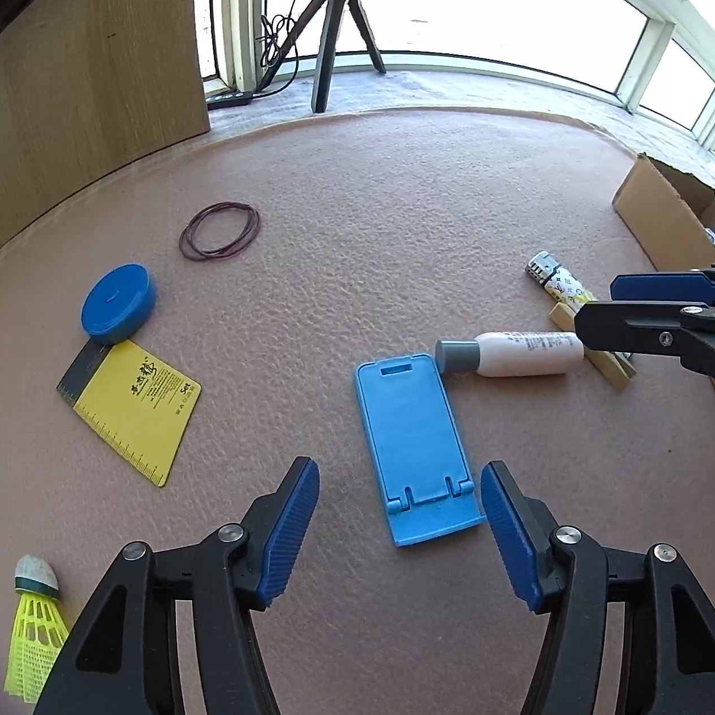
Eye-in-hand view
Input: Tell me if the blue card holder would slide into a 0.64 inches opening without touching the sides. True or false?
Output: false
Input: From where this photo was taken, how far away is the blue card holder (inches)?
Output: About 5 inches from the camera.
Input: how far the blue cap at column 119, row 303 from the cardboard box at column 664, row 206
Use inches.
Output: Looks like 15 inches.
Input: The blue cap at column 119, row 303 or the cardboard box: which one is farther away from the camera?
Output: The cardboard box is more distant.
